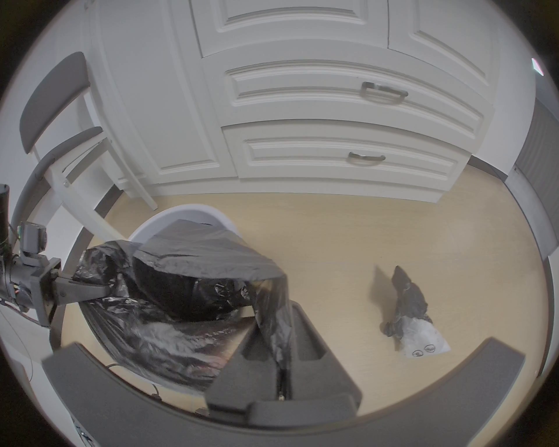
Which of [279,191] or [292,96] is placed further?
[279,191]

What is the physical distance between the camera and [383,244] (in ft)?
1.271

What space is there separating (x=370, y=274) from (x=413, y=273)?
14.1 cm

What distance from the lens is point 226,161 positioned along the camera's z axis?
44.7 cm

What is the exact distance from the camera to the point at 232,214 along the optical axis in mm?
510

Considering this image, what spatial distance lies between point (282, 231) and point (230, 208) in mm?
218

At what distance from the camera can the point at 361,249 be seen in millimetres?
387

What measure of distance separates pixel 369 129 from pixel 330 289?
0.409 meters

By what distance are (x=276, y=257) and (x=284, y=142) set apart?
1.029 feet

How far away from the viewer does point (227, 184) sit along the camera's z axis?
21.18 inches

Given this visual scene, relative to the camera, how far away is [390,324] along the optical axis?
246 millimetres

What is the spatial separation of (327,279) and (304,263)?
0.233ft

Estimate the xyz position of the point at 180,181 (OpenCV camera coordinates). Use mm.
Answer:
(-408, -175, 539)

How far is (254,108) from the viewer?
0.302 m

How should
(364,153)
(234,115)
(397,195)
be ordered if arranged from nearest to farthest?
(234,115) → (364,153) → (397,195)

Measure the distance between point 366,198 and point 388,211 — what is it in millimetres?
89

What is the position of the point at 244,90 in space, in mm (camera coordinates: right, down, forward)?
(-78, -303, 267)

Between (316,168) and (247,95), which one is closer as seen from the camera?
(247,95)

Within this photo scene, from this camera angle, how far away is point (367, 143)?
1.107 ft

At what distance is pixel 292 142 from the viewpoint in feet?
1.237

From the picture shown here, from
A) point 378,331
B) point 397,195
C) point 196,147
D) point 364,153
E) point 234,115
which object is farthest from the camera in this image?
point 397,195

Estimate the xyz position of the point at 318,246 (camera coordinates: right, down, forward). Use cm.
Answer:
(11.1, 6.3, 40.8)

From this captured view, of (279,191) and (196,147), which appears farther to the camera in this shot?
(279,191)
